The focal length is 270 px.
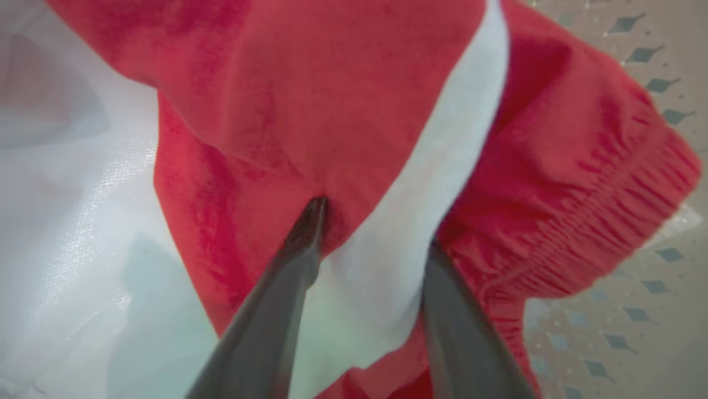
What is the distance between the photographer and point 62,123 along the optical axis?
0.10m

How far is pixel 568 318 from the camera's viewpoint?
114mm

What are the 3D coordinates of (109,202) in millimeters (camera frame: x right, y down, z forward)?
(-109, 6, 116)

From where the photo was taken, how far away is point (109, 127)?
0.354 ft

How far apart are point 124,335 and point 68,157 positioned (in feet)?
0.27

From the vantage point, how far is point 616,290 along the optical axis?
0.11m

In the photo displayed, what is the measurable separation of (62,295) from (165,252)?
0.138 feet

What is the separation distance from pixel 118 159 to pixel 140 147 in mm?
10

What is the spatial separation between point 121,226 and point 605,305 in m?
0.21

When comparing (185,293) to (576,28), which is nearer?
(576,28)

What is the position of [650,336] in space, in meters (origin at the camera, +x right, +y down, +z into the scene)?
(0.105, 0.053, 0.089)

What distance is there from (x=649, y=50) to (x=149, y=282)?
0.725 ft

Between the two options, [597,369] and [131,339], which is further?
[131,339]

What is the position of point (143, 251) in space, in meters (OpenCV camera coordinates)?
(-0.098, 0.029, 0.123)

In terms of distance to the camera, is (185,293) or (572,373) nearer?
(572,373)

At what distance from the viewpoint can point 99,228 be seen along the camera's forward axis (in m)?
0.11

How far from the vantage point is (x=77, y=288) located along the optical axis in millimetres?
110

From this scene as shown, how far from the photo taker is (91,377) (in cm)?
11.2

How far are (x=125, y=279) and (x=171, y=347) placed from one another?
0.123 ft

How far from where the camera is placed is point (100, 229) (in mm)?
114

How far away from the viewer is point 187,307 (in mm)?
124
